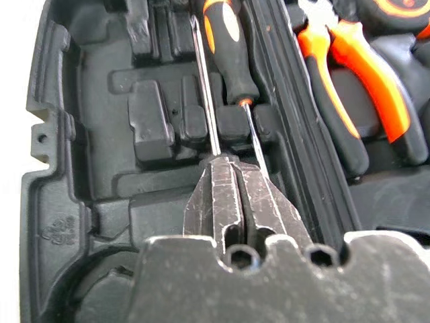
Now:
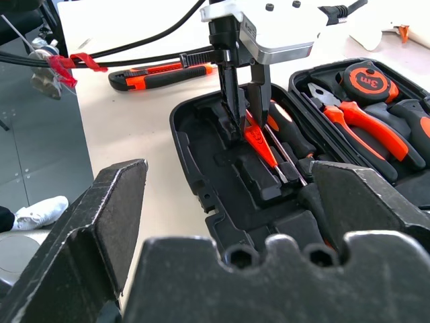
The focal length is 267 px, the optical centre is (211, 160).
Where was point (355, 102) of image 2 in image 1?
[360, 26]
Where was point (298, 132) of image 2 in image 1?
[241, 60]
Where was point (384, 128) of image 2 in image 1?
[387, 82]
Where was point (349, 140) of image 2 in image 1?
[316, 91]
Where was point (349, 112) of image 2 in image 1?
[342, 41]
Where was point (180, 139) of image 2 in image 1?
[52, 38]
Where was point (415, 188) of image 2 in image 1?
[389, 194]
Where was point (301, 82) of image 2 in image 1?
out of view
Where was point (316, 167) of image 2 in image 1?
on the gripper
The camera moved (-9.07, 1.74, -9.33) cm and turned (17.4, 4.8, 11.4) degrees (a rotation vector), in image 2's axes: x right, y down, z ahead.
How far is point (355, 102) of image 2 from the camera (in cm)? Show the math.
Same point in image 1: (360, 26)
Lens distortion: small
Corrected for the turn = (360, 26) rotated by (-17.4, -4.8, -11.4) degrees = (301, 99)
Disparity in x = 301 - 355 = -54 px
Pixels from centre = 301 - 211 = 90 px
Depth = (focal length · move right - pixels from centre · move ahead) / disparity = (267 · (-9.07) - 90 · (-9.33)) / (-54) = (-2421.69 - (-839.7)) / (-54) = -1581.99 / (-54) = 29.3 cm
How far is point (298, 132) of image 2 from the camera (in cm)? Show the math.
Same point in image 1: (241, 60)
Lens distortion: small
Corrected for the turn = (241, 60) rotated by (-17.4, -4.8, -11.4) degrees = (206, 144)
Disparity in x = 206 - 298 = -92 px
Pixels from centre = 206 - 211 = -5 px
Depth = (focal length · move right - pixels from centre · move ahead) / disparity = (267 · (-9.07) - (-5) · (-9.33)) / (-92) = (-2421.69 - 46.65) / (-92) = -2468.34 / (-92) = 26.8 cm
